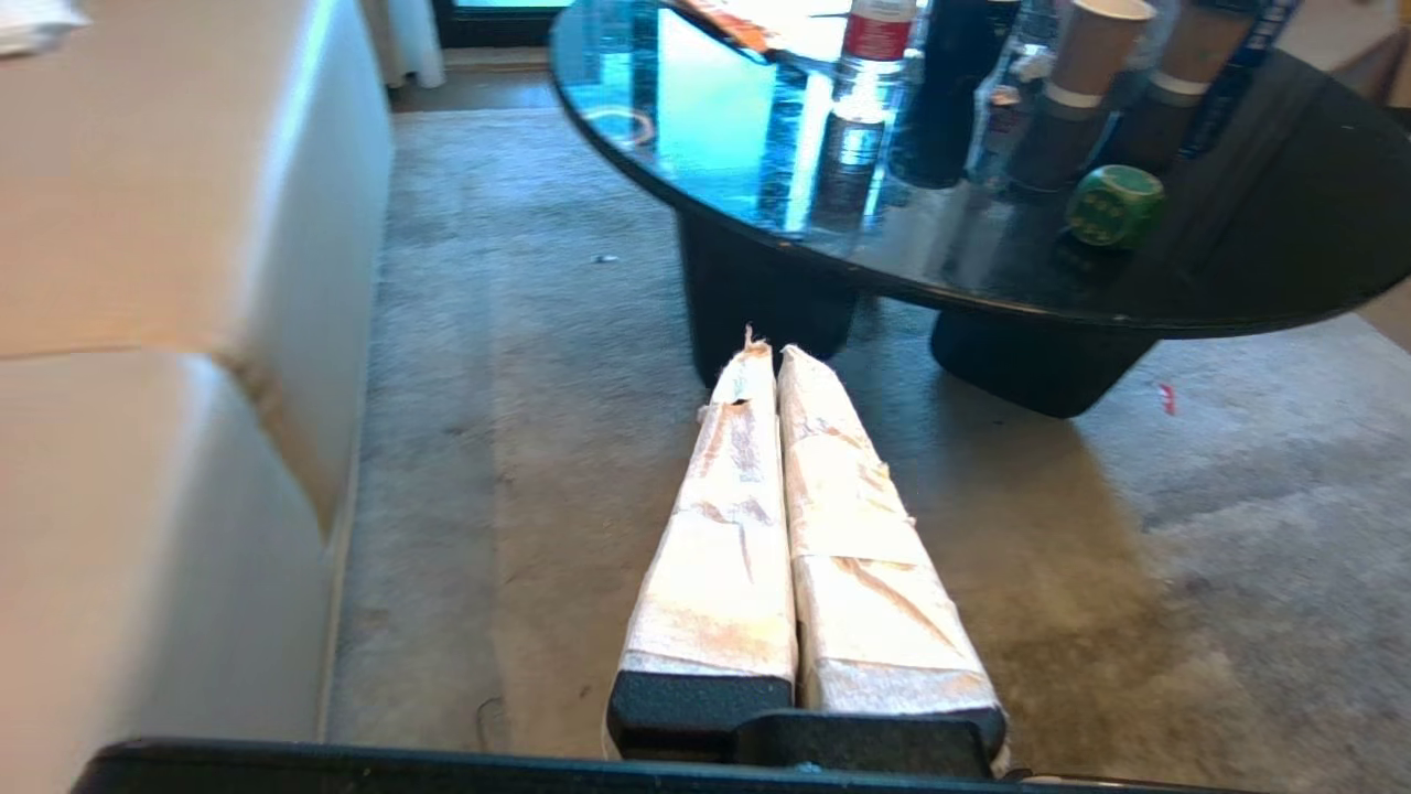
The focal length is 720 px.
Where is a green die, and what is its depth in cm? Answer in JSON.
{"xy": [1113, 206], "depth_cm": 55.1}
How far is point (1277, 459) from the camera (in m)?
1.05
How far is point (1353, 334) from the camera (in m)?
1.26
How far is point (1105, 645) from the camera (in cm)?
82.8
